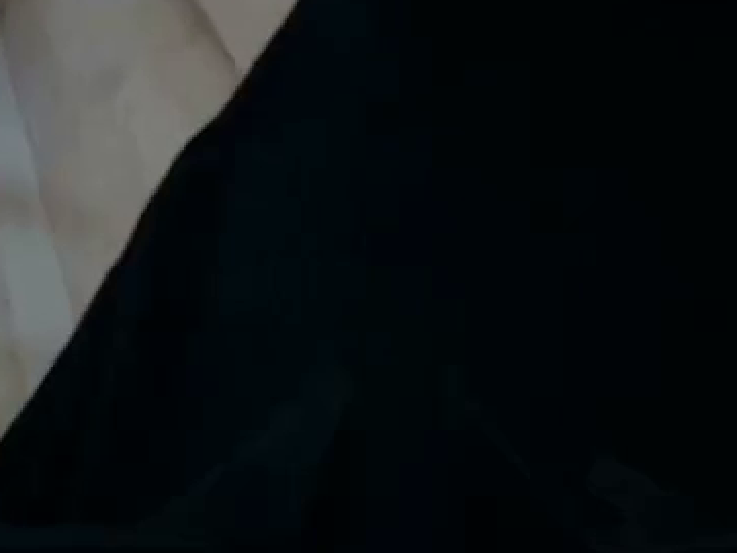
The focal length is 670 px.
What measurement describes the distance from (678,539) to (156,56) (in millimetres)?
316

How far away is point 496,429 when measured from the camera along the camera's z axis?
8.5 centimetres

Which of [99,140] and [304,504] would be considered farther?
[99,140]

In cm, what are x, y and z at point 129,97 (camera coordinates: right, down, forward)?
(-11.8, -8.8, 32.1)

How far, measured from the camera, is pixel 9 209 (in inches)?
14.71

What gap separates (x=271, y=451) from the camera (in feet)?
0.240

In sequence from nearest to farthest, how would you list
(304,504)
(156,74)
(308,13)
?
(304,504) < (308,13) < (156,74)

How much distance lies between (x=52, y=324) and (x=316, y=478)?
29.3cm

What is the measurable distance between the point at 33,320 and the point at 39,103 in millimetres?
135

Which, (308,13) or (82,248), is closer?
(308,13)

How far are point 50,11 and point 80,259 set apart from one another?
184 mm

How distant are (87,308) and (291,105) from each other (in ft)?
0.453

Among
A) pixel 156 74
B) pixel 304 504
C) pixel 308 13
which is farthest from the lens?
pixel 156 74

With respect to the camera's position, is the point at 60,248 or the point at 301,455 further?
the point at 60,248

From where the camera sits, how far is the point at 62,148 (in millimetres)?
352

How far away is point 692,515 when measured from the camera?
0.206ft

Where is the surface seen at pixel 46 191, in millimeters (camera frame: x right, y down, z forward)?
(-176, -46, 352)

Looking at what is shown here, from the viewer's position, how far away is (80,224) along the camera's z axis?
32.4 centimetres

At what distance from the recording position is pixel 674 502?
0.213 ft

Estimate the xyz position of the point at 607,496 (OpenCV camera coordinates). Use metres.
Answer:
(0.023, 0.021, 0.065)

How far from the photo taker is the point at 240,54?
0.277 metres

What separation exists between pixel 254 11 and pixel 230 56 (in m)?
0.021

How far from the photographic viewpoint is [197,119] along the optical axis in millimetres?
285
